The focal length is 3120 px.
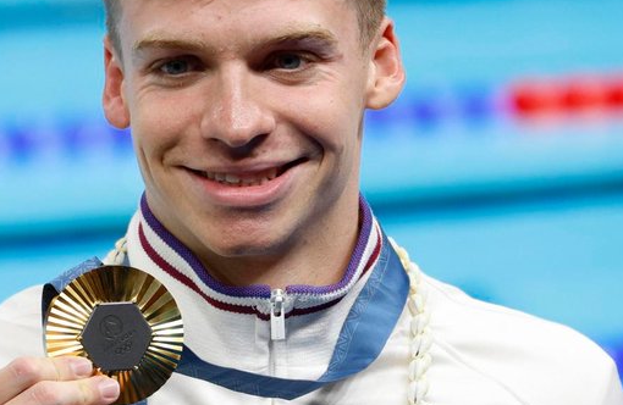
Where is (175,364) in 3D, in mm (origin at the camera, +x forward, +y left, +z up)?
(2733, 119, -142)

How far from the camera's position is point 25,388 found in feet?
8.22

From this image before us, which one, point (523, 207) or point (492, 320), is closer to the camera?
point (492, 320)

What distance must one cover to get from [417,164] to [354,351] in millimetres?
6277

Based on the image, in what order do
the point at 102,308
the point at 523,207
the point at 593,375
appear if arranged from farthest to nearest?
the point at 523,207 → the point at 593,375 → the point at 102,308

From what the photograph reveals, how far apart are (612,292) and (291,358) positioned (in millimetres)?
5205

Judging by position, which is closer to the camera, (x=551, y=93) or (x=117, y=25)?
(x=117, y=25)

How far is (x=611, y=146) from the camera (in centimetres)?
948

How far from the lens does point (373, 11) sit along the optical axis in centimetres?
304

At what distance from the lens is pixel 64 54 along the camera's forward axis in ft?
33.6

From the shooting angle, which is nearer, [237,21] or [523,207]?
[237,21]

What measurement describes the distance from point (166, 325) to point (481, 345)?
0.56 metres

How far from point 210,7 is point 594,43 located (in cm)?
762

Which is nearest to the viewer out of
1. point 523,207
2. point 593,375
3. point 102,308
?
point 102,308

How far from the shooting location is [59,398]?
249 centimetres

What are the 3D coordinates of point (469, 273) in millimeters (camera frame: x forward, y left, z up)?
(8323, -421, -190)

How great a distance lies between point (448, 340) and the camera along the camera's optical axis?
323cm

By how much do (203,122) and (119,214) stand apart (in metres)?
6.02

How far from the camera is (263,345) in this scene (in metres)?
3.04

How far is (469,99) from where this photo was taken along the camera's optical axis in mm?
9719

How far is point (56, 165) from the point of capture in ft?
30.3

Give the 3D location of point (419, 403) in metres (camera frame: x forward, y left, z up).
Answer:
(3.10, -0.11, -0.20)

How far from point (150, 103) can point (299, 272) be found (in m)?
0.28
